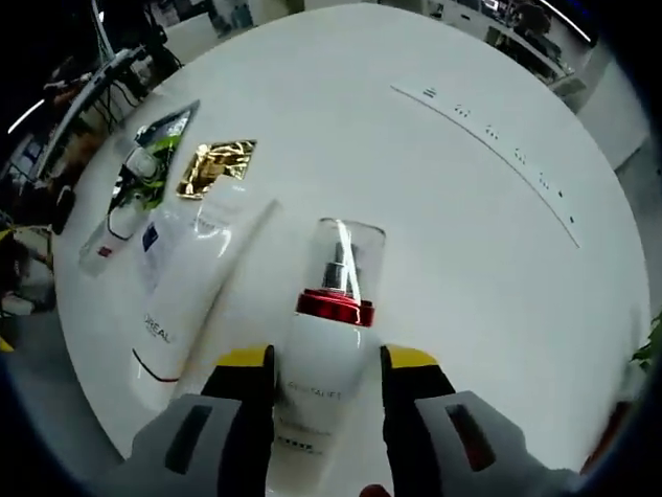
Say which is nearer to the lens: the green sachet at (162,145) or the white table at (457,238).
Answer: the white table
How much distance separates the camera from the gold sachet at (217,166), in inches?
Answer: 6.6 in
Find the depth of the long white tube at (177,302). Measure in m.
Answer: 0.113 m
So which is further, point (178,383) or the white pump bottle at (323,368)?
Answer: point (178,383)
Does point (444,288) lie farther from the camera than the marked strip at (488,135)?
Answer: no
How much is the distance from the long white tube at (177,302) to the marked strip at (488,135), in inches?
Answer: 12.6 in
